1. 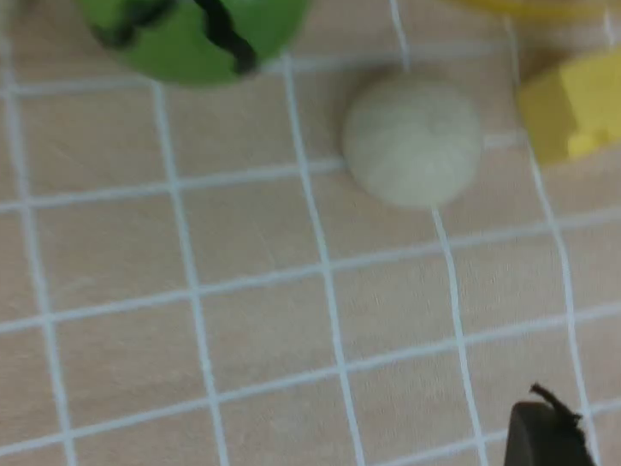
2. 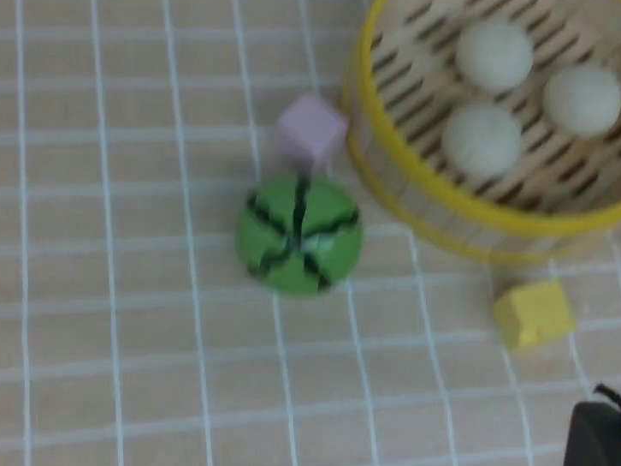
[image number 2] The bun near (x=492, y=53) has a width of 0.051 m.
